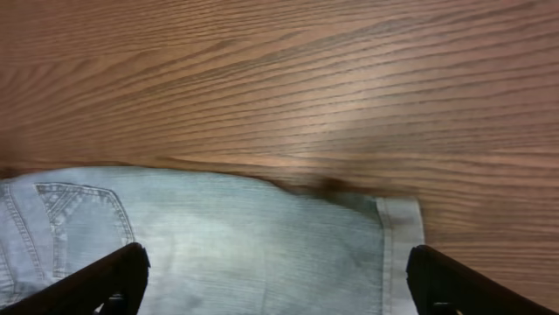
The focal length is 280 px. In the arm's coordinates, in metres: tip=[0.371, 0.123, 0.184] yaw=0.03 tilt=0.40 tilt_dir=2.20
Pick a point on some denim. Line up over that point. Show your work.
Denim: at (260, 249)
Going straight down, the gripper lands at: (323, 172)
Error right in the picture ≈ -0.065 m
Error up in the picture ≈ -0.088 m
Picture right, in the arm's axes = (cos(yaw), sin(yaw)) = (cos(0.03), sin(0.03)) = (1.000, 0.030)
Picture up, in the arm's axes = (-sin(yaw), cos(yaw)) = (-0.030, 1.000)
Move = error right · picture right + error up · picture up = -0.065 · (1.000, 0.030) + (-0.088) · (-0.030, 1.000) = (-0.062, -0.090) m
New position = tip + move = (0.371, 0.123) + (-0.062, -0.090) = (0.309, 0.033) m
Distance to move = √((-0.062)² + (-0.090)²) = 0.109 m
Lined up to begin with (within 0.02 m)? 0.109 ≥ 0.02, so no
